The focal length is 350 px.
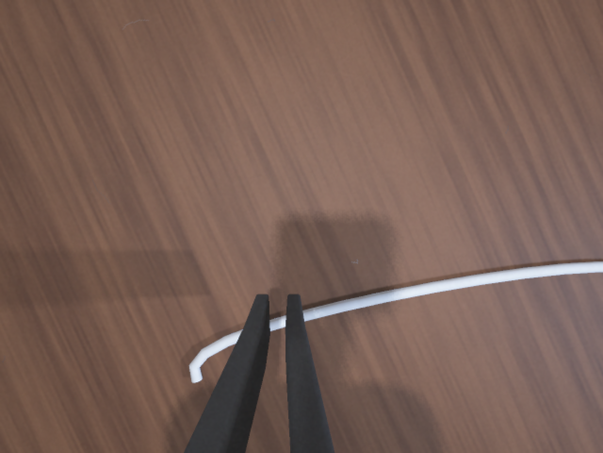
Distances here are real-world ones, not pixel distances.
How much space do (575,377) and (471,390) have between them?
0.057 meters

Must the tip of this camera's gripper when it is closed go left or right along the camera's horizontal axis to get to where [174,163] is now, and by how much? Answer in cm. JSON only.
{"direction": "left", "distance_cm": 6.0}

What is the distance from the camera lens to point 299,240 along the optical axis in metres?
0.192

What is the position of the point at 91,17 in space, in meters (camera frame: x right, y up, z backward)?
(-0.115, 0.115, -0.191)

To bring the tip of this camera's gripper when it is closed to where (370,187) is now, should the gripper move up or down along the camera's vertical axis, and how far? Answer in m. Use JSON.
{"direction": "up", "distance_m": 0.061}

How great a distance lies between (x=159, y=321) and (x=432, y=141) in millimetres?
181

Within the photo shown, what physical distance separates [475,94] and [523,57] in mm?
32

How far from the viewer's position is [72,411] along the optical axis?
0.197m

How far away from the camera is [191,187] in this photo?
192mm

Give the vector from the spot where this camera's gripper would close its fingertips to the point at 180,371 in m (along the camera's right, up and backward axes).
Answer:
(-0.058, -0.042, -0.042)

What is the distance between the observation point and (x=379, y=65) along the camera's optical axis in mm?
189

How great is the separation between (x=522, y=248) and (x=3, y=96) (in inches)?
11.78

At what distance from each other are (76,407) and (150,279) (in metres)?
0.084

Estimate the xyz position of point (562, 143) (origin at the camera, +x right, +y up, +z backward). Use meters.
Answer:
(0.141, 0.045, -0.188)

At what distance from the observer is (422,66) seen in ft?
0.618

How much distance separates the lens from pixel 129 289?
19.4cm

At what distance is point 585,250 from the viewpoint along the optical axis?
190 millimetres

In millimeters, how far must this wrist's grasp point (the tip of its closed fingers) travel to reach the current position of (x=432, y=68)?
153

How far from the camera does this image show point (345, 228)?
191mm

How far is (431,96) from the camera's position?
18.9 centimetres

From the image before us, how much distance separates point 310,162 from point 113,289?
5.16 inches

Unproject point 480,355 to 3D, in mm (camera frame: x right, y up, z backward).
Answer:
(99, -71, -192)
